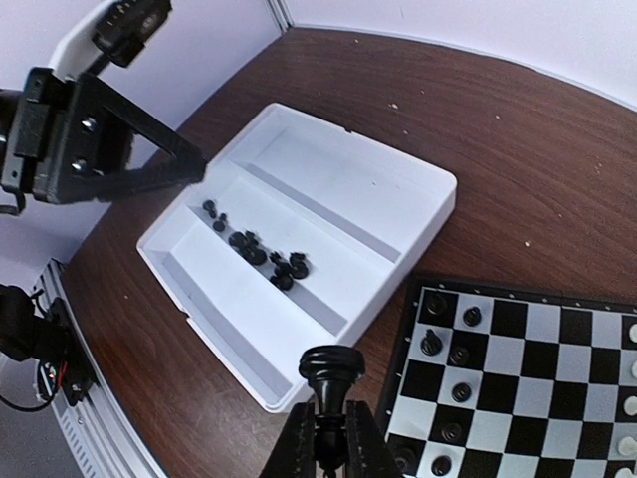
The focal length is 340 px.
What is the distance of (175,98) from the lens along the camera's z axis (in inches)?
23.47

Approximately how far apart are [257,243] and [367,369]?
0.597ft

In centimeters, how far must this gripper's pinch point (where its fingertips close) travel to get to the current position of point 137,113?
16.4

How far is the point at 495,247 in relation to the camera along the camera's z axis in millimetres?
297

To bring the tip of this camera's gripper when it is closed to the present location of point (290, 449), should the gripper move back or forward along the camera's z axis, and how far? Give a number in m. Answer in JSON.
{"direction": "back", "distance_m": 0.026}

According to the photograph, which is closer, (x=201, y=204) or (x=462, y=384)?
(x=462, y=384)

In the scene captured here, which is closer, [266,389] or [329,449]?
[329,449]

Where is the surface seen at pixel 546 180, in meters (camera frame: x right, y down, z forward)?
(0.244, -0.061, 0.311)

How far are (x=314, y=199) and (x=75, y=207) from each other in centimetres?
48.7

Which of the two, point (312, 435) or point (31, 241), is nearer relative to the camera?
point (312, 435)

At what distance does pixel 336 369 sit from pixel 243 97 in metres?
0.563

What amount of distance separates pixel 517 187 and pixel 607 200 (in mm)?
112

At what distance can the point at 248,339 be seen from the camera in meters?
0.325

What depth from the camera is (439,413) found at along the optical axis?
23.0cm

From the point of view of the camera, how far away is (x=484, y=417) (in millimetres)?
217

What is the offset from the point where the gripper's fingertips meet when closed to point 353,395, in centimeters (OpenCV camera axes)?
(2.5, 8.4, 18.0)

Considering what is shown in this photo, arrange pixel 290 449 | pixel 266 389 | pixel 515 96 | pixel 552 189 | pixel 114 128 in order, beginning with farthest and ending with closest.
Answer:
pixel 515 96, pixel 552 189, pixel 266 389, pixel 114 128, pixel 290 449

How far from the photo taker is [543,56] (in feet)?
1.254

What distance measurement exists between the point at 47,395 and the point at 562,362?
66.8cm

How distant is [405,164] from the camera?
0.339 m

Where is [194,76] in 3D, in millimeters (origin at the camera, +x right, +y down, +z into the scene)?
(-265, -329, 606)

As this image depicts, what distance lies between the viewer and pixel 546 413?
20.0 centimetres

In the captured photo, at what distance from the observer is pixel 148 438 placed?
300 mm

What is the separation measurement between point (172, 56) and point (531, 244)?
2.182 feet

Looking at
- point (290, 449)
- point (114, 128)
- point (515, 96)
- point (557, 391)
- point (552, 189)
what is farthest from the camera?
point (515, 96)

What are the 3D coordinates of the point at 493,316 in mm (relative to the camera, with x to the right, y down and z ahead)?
(142, 67, 254)

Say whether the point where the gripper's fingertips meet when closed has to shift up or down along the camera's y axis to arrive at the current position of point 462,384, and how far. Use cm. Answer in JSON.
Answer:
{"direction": "down", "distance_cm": 6.2}
